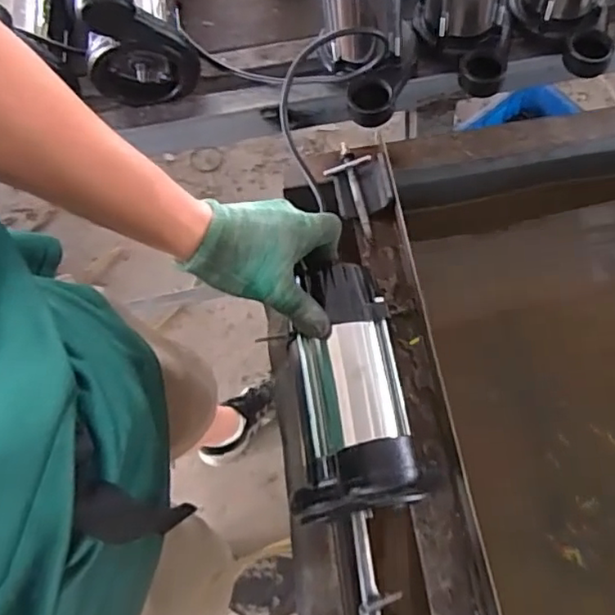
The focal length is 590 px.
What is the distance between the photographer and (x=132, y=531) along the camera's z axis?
1.426 feet

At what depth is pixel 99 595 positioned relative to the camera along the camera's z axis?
436 mm

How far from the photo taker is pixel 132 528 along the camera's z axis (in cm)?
43.1

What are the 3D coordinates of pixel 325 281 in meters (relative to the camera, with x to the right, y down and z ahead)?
(0.018, -0.025, 0.529)

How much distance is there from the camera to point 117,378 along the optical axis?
18.48 inches

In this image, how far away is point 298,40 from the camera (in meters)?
0.707

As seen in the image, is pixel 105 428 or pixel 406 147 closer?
pixel 105 428

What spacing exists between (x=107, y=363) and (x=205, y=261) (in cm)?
10.6

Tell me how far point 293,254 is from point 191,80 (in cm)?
33.6

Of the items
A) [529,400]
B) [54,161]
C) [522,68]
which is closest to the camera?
[54,161]

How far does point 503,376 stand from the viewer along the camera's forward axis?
32.27 inches

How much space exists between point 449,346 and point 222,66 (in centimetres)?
49.6

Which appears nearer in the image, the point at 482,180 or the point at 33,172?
the point at 33,172

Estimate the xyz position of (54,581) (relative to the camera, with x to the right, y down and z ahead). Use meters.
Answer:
(-0.133, 0.143, 0.361)

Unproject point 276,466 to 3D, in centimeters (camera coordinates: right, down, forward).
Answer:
(-6.0, 33.4, 135.7)

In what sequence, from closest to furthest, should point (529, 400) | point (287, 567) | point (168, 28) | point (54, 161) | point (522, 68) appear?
1. point (54, 161)
2. point (168, 28)
3. point (522, 68)
4. point (529, 400)
5. point (287, 567)

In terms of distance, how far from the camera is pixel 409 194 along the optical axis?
2.242 feet

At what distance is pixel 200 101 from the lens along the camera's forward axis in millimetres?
700

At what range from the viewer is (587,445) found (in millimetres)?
704

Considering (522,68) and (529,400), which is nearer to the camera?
(522,68)

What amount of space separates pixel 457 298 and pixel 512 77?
0.334 meters

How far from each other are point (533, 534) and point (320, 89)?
0.587m

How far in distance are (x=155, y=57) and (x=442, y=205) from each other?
1.259 ft
